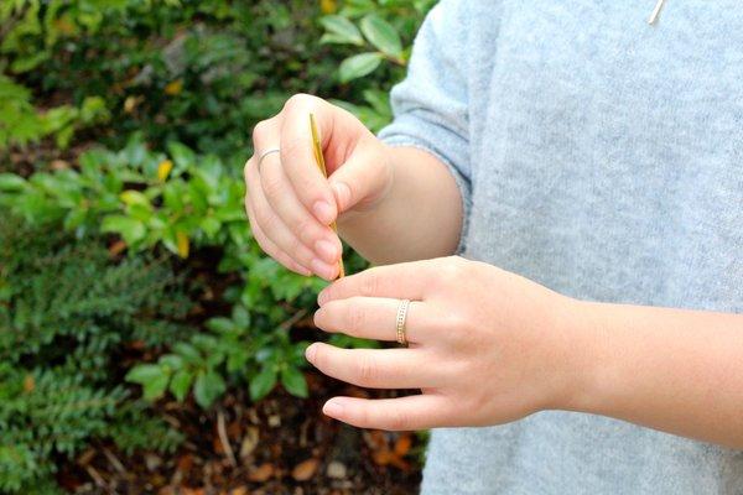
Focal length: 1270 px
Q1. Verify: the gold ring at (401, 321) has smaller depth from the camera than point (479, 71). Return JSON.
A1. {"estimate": true}

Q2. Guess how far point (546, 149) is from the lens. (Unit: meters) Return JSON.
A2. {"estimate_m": 0.761}

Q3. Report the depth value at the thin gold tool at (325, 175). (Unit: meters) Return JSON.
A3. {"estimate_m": 0.694}

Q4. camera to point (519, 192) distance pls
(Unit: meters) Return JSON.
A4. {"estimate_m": 0.777}

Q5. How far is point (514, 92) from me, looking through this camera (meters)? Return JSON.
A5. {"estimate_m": 0.760}

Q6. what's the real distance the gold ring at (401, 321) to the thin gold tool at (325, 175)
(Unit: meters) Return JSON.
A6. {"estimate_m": 0.122}

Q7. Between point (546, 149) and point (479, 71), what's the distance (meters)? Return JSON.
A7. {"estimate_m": 0.074}

